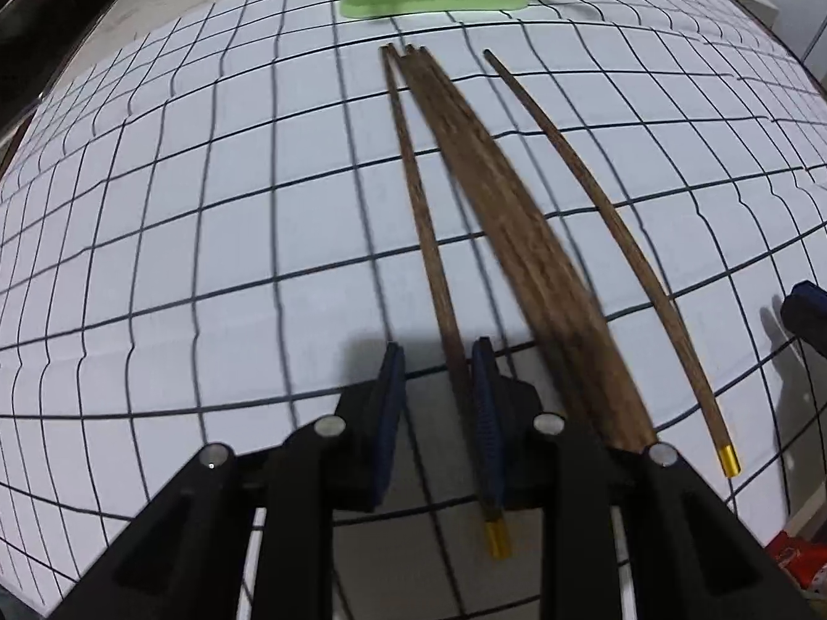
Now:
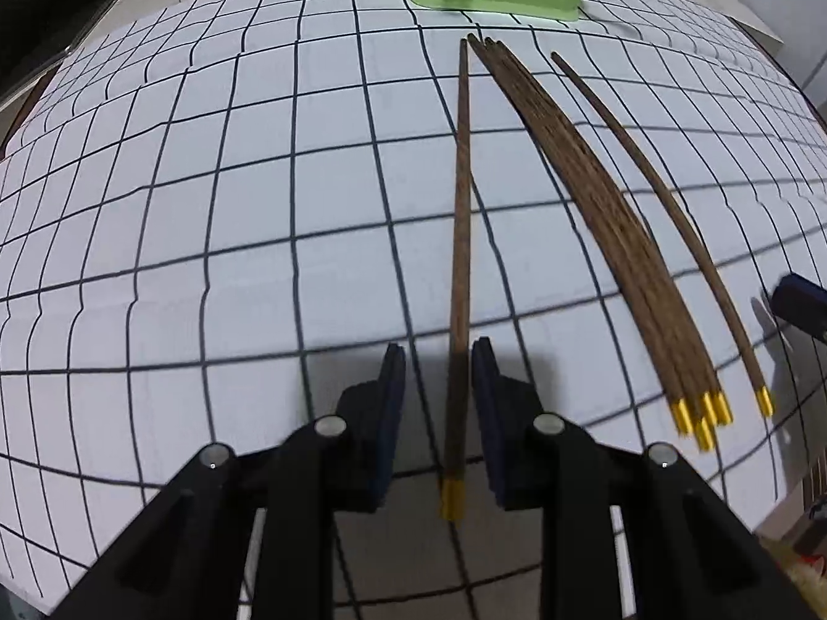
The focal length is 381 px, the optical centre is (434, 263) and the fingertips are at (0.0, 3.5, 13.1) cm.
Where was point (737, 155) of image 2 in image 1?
[716, 146]
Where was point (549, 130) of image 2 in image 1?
[461, 149]
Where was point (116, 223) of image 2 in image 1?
[110, 268]
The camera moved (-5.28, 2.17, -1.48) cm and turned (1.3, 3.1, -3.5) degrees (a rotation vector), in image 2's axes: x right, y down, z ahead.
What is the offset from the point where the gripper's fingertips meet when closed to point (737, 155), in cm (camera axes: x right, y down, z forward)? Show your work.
Match in image 1: (716, 146)
Lens distortion: too large to triangulate
Estimated depth ≈ 20.1 cm
Right of the camera ≈ 21.8 cm
Down from the camera ≈ -7.8 cm
Offset = (right, down, depth) - fingertips = (21.8, -7.8, 20.1) - (0.0, 3.5, 13.1) = (21.8, -11.3, 7.0) cm
If I closed now, would that point be between the fingertips? no
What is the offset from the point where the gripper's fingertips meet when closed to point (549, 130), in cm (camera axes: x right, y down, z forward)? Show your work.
Match in image 1: (461, 149)
Lens distortion: too large to triangulate
Estimated depth ≈ 18.1 cm
Right of the camera ≈ 5.9 cm
Down from the camera ≈ -6.9 cm
Offset = (right, down, depth) - fingertips = (5.9, -6.9, 18.1) - (0.0, 3.5, 13.1) = (5.9, -10.4, 5.0) cm
If I closed now, would that point be between the fingertips? no
